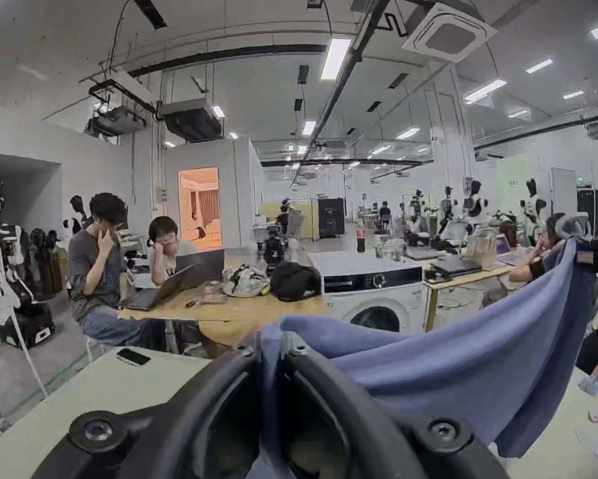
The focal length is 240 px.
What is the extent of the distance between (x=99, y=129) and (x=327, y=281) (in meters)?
5.97

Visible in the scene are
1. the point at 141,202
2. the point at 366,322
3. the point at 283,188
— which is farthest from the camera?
the point at 283,188

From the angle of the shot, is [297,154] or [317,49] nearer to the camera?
[317,49]

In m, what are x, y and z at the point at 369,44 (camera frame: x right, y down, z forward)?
(1.927, -4.744, 4.417)

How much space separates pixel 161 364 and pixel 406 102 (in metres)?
8.48

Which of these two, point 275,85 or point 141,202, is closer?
point 141,202

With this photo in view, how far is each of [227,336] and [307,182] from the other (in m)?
7.46

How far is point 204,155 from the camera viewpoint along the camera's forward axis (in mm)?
5522

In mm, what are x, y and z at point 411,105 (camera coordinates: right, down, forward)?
(3704, -4161, 6302)

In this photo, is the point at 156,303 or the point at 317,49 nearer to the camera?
the point at 156,303

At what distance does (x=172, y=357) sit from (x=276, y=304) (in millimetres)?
547

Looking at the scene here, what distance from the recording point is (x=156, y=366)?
30.27 inches

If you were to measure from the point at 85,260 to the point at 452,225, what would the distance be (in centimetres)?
585.0

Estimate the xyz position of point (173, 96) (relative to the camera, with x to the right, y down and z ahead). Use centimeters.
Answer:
(-327.3, -385.5, 497.3)

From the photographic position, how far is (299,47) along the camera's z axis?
281.7 cm

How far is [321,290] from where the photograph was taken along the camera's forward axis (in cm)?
117.5

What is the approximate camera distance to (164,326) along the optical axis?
1.22 m

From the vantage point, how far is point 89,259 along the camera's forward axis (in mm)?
967

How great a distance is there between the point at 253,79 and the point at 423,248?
6.64 metres

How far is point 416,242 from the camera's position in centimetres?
606.7

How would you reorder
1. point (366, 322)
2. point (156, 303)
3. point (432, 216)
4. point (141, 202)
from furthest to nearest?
point (432, 216) → point (141, 202) → point (366, 322) → point (156, 303)

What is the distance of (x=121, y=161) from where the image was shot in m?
4.49

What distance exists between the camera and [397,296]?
1205mm
